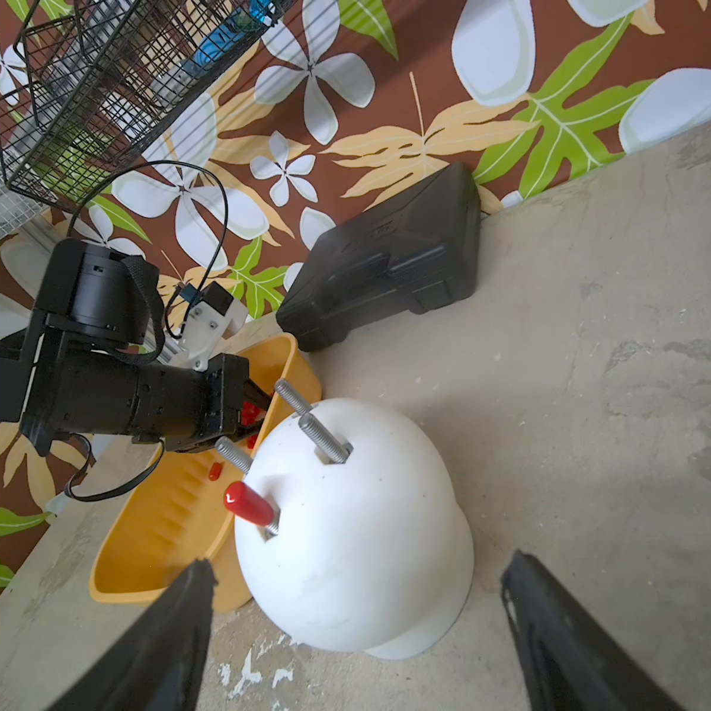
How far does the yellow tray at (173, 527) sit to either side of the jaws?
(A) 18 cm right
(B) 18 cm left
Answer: B
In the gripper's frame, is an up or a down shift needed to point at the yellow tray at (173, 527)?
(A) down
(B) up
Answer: A
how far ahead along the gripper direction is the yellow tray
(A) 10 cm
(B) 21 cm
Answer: B
